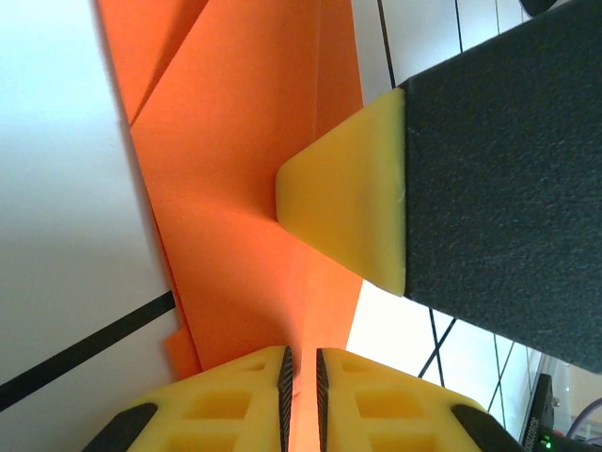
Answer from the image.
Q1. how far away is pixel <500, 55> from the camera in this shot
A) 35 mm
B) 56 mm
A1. B

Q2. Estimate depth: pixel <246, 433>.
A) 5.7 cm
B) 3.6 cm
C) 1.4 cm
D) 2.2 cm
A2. A

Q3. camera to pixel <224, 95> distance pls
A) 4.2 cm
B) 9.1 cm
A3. B

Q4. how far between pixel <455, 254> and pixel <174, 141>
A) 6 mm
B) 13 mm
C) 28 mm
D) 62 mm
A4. D

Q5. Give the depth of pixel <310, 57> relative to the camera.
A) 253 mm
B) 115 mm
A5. B

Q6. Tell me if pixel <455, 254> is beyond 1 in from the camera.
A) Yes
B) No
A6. A

